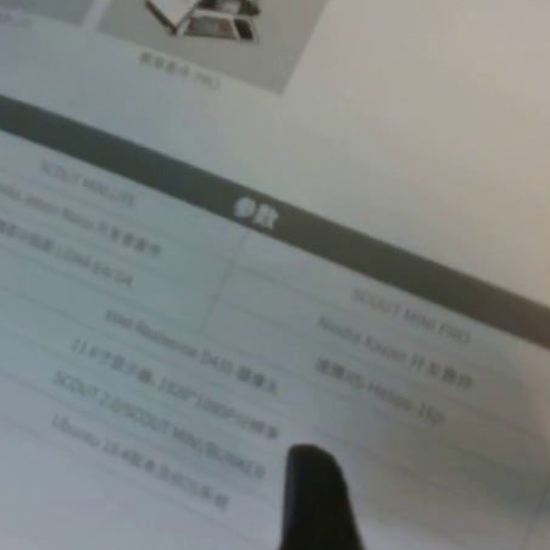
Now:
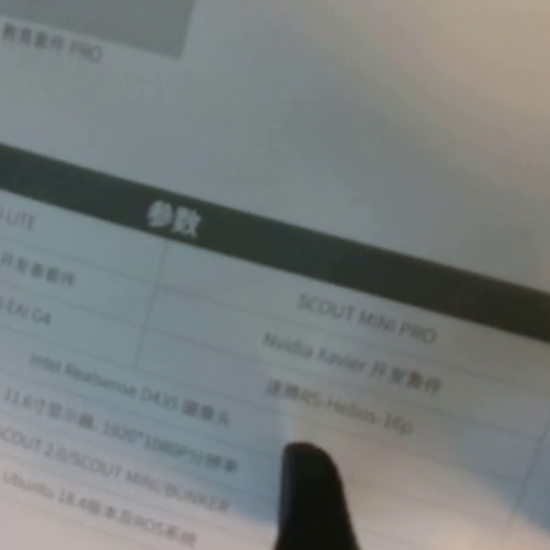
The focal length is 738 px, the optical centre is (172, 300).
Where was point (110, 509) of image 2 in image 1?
[150, 462]
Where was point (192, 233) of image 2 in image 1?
[269, 226]
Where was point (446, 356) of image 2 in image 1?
[475, 356]
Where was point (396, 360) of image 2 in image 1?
[434, 355]
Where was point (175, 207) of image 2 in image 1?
[258, 204]
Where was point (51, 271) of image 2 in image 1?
[141, 242]
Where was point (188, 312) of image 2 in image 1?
[256, 291]
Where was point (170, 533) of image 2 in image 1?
[204, 493]
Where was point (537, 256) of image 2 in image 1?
out of view
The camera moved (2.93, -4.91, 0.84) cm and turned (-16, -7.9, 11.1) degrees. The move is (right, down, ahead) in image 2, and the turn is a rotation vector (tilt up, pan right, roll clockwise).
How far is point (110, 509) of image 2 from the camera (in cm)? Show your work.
Same point in image 1: (150, 462)
Lens distortion: small
Without the rotation = (150, 462) rotated by (16, 7.9, -11.1) degrees = (263, 246)
Shift in y = 246 - 509 = -263 px
Pixels from centre = 246 - 300 = -54 px
Depth = (focal length × move down - pixels from centre × move ahead) / shift = (738 × (-4.91) - (-54) × 0.84) / (-263) = (-3623.58 - (-45.36)) / (-263) = -3578.22 / (-263) = 13.6 cm
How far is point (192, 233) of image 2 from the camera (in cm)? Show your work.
Same point in image 1: (269, 226)
Lens distortion: small
Without the rotation = (269, 226) rotated by (16, 7.9, -11.1) degrees = (347, -29)
Shift in y = -29 - 233 = -262 px
Pixels from centre = -29 - 300 = -329 px
Depth = (focal length × move down - pixels from centre × move ahead) / shift = (738 × (-4.91) - (-329) × 0.84) / (-262) = (-3623.58 - (-276.36)) / (-262) = -3347.22 / (-262) = 12.8 cm
